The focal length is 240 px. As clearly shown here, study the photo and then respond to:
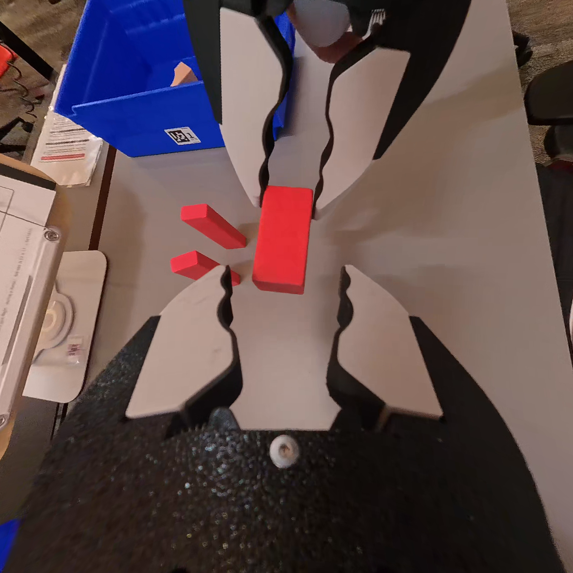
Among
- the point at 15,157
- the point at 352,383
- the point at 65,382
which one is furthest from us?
the point at 15,157

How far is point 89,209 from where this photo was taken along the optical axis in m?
0.413

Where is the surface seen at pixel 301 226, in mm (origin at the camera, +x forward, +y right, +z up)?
(142, 9, 35)

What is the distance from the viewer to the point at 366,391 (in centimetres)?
6.4

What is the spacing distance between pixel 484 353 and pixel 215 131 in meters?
0.409

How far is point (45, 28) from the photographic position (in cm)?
203.7

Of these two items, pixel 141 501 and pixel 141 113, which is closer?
pixel 141 501

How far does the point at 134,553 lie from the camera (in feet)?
0.122

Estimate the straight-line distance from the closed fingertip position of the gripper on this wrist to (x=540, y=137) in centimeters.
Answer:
137.5

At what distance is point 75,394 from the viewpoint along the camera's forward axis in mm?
339

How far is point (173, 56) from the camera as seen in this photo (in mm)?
417

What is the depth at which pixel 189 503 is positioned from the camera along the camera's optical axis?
42 millimetres

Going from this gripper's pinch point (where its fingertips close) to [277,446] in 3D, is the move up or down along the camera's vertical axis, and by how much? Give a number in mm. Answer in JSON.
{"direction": "down", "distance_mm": 44}

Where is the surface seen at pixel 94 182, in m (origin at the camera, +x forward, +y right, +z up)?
(0.423, -0.337, 0.183)

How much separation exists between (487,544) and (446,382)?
3.4cm

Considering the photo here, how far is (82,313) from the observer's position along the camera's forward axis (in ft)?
1.198

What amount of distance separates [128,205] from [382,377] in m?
0.457

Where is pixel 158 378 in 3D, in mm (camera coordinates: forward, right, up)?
(67, -36, -26)

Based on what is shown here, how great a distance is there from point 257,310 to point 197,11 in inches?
9.71

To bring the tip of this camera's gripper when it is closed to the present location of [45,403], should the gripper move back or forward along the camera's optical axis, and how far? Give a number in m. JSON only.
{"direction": "forward", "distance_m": 0.211}

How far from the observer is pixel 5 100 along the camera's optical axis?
77.92 inches

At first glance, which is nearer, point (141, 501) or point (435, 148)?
point (141, 501)

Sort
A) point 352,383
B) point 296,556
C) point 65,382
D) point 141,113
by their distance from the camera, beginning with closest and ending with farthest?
1. point 296,556
2. point 352,383
3. point 141,113
4. point 65,382

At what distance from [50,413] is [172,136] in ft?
1.436

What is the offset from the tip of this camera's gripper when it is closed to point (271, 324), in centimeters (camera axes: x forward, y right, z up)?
(14.6, -1.7, -5.6)

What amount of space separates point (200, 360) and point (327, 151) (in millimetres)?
118
